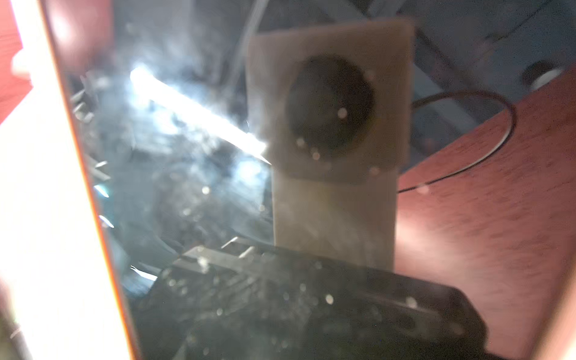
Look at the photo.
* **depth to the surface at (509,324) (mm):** 196
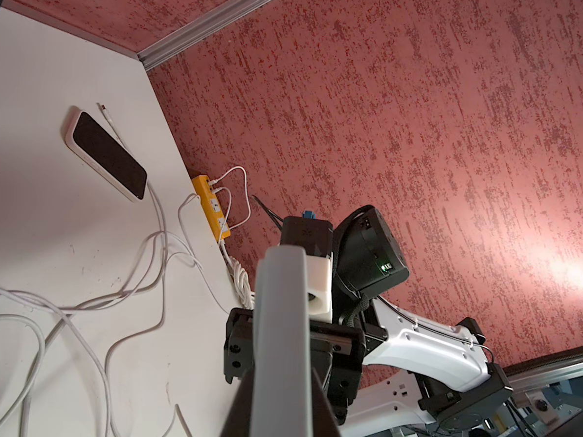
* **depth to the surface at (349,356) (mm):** 251
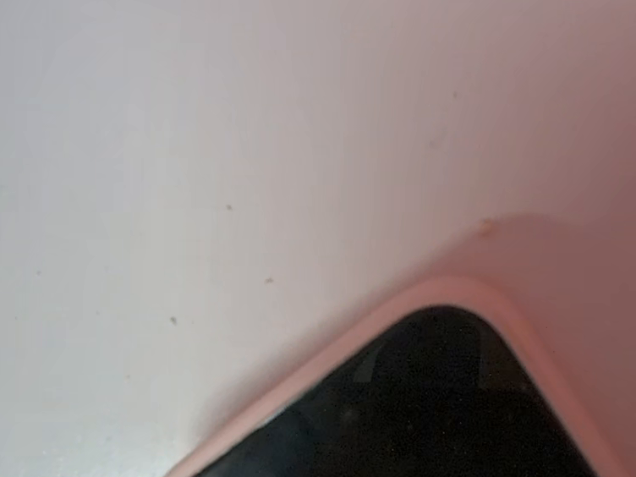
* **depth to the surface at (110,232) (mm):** 115
